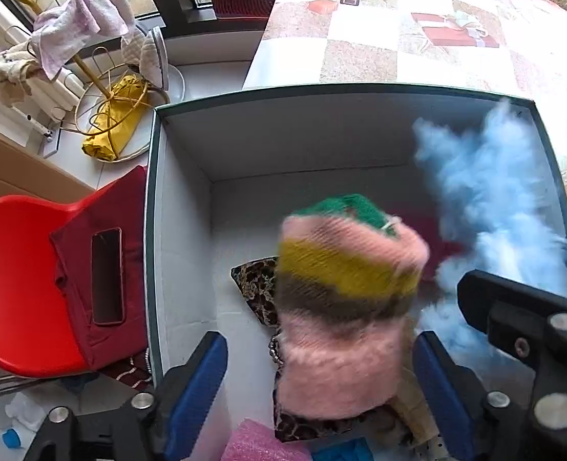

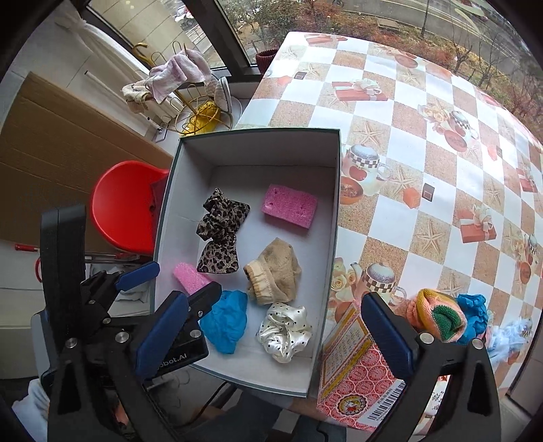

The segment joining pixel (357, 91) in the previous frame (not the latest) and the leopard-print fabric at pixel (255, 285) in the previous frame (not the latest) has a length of 12.4 cm.
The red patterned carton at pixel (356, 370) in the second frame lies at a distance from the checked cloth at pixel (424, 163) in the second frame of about 29.8 cm.
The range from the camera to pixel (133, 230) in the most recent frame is 56.9 cm.
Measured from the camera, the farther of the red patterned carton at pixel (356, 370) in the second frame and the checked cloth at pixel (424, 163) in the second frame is the checked cloth.
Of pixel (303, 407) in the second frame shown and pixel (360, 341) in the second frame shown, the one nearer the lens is pixel (360, 341) in the second frame shown.
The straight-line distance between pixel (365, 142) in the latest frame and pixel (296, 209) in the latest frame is 15.3 cm.
